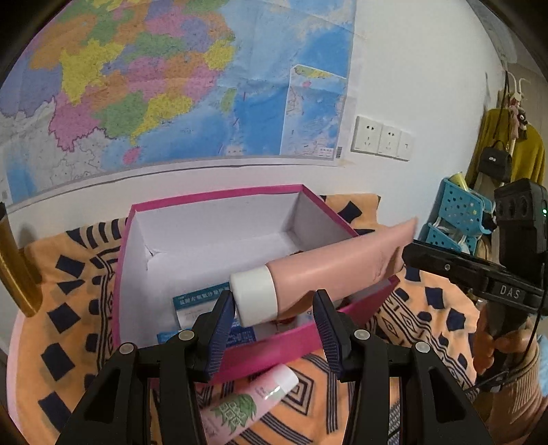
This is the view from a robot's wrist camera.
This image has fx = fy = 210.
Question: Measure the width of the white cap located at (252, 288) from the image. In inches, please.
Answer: 0.9

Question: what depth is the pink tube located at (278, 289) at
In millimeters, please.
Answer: 115

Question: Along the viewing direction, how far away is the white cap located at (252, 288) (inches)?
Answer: 4.4

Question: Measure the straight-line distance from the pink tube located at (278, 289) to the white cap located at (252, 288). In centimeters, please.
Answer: 1.5

